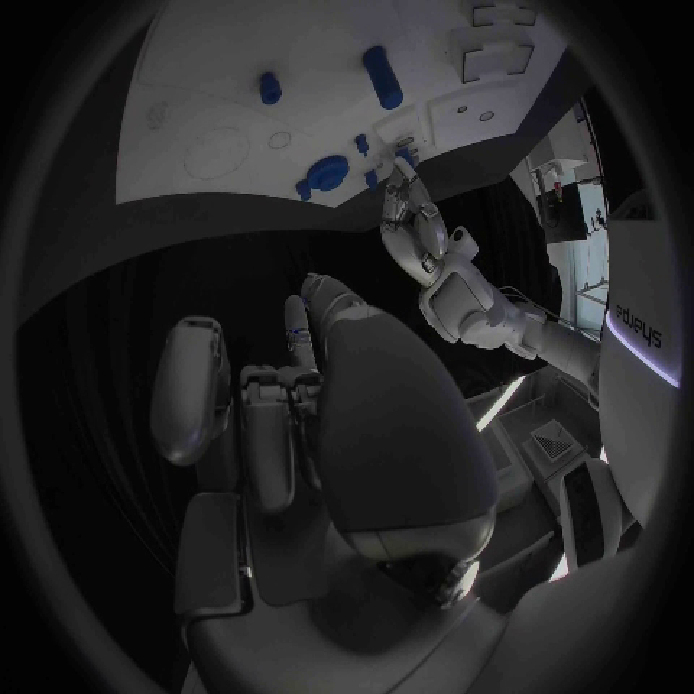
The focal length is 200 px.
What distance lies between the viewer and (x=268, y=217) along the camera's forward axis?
31.3 cm

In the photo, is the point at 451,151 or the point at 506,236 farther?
the point at 506,236

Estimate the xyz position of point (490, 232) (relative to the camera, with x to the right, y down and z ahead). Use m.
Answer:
(1.024, -0.639, 1.023)

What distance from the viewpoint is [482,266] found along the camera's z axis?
1.06 m

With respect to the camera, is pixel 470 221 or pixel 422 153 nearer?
pixel 422 153

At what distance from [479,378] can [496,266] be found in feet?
2.09

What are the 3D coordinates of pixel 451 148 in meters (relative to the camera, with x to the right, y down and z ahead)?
(0.189, -0.277, 0.237)

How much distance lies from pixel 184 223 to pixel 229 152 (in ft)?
0.40

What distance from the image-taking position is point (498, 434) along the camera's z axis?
1.93 metres

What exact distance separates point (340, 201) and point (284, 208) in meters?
0.14

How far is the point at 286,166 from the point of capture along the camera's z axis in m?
0.19

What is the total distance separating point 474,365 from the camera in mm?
1076

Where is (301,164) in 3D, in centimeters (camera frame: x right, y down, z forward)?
(-5.3, -18.6, 20.0)

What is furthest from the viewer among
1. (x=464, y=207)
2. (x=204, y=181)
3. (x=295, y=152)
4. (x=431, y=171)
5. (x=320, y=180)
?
(x=464, y=207)

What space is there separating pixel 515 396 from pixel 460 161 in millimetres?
2861

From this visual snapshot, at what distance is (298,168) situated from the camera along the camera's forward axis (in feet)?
0.68

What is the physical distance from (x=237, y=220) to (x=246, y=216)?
0.052 feet

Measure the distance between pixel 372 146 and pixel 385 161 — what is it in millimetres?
60

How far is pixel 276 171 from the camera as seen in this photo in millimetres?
193

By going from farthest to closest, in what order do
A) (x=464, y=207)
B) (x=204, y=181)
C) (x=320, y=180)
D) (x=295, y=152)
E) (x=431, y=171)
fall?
(x=464, y=207) > (x=431, y=171) > (x=320, y=180) > (x=295, y=152) > (x=204, y=181)

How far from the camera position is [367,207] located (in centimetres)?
49.9

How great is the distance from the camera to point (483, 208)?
100.2cm

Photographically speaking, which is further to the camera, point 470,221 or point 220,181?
point 470,221
